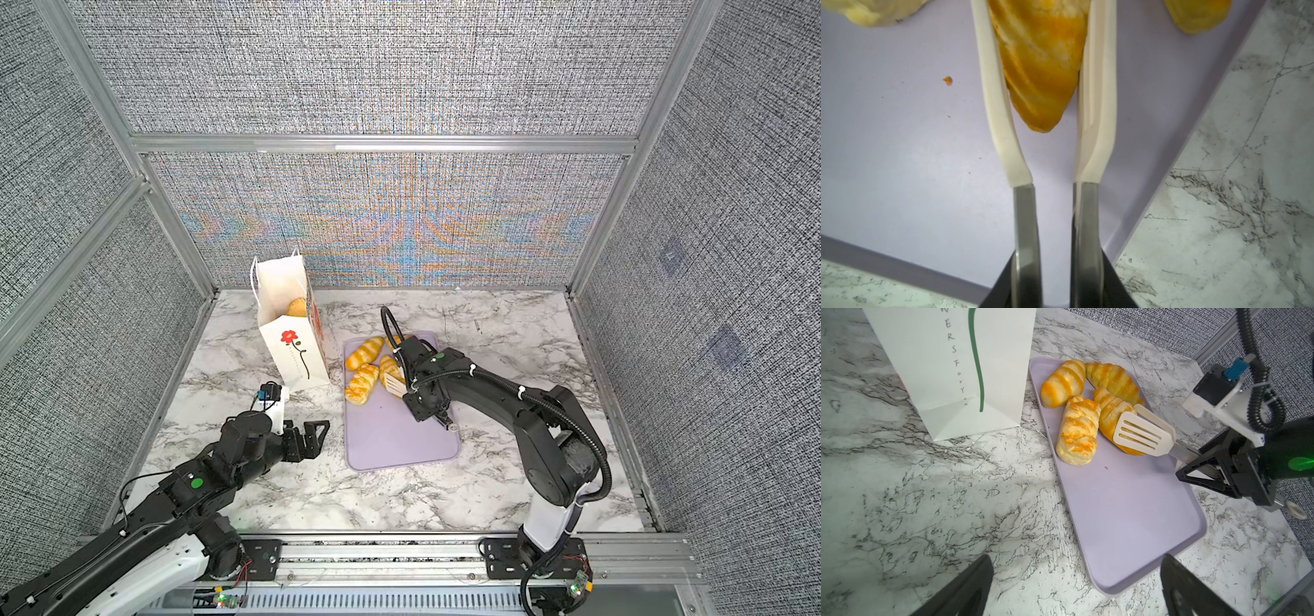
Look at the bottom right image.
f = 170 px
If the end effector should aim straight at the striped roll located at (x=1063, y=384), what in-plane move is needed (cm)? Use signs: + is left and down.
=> [1.4, -7.2]
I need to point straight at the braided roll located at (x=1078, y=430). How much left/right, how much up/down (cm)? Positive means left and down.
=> [-0.8, -1.8]
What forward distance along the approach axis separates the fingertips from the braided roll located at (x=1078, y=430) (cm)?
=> 18.3
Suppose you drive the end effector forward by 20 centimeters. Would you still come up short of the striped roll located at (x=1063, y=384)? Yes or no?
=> yes
